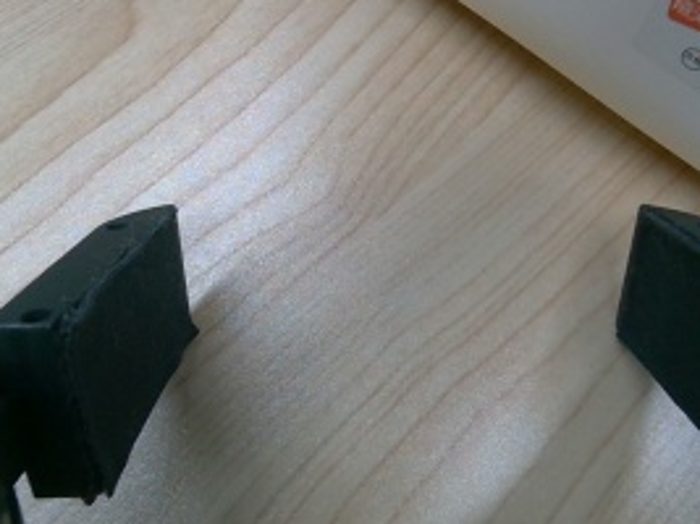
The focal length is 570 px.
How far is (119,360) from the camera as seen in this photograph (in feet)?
0.247

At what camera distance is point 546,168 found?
4.72 inches

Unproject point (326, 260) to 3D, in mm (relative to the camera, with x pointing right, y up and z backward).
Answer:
(-5, 0, -113)

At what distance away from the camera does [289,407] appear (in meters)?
0.102

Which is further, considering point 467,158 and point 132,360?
point 467,158

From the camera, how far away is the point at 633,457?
0.097 m

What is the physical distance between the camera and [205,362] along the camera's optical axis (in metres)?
0.105

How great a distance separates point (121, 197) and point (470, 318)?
0.075 meters

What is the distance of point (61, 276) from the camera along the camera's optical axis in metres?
0.075

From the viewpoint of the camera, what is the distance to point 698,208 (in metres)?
0.116

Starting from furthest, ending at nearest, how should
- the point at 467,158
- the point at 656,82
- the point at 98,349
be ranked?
the point at 467,158
the point at 656,82
the point at 98,349

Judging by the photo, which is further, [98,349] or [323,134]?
[323,134]

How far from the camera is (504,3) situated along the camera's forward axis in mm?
115

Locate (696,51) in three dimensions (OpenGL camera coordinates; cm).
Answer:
(5.5, 3.4, -8.8)

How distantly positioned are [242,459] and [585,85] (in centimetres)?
9.9

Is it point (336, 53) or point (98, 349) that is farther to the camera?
point (336, 53)

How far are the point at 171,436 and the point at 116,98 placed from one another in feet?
0.249

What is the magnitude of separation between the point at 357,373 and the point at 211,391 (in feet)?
0.087

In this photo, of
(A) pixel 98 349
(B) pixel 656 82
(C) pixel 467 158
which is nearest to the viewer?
(A) pixel 98 349

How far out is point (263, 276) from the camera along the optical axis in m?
0.112

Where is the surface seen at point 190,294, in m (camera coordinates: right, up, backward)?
(-0.031, -0.006, -0.110)

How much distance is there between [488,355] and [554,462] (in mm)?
21
